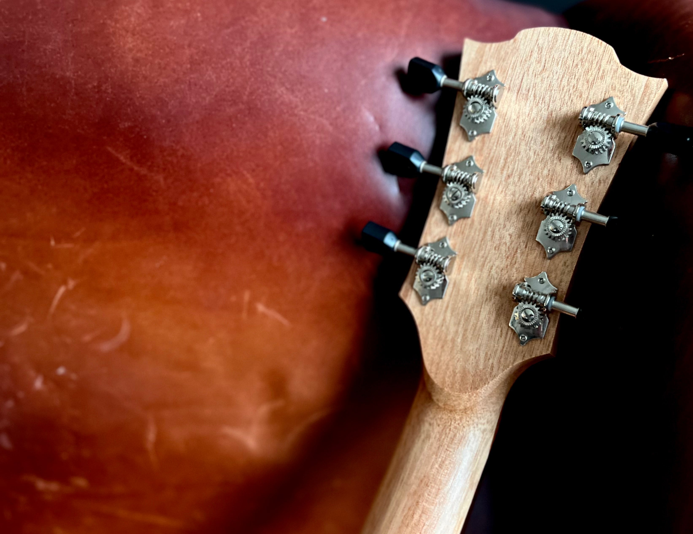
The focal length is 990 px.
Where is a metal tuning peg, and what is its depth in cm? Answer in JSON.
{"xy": [449, 174], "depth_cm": 44.6}
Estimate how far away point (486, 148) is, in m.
0.443
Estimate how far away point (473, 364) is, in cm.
43.1
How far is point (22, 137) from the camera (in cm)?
45.3
